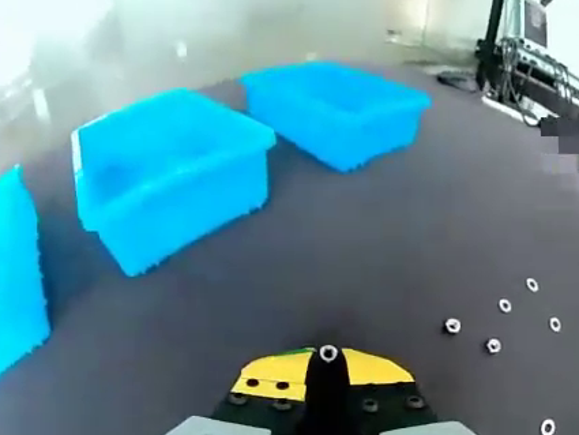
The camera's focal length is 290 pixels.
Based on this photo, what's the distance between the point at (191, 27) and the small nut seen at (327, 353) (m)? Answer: 0.488 m.
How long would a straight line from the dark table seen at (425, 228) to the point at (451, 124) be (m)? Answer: 0.230 m.
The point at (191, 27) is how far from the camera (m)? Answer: 0.379 m.
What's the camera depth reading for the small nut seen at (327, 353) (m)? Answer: 0.113 m.
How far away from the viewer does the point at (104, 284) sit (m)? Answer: 0.146 m.
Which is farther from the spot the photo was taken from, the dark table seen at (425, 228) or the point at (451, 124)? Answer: The point at (451, 124).
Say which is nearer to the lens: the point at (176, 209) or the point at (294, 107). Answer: The point at (176, 209).
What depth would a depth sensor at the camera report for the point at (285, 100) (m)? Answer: 0.237 m.
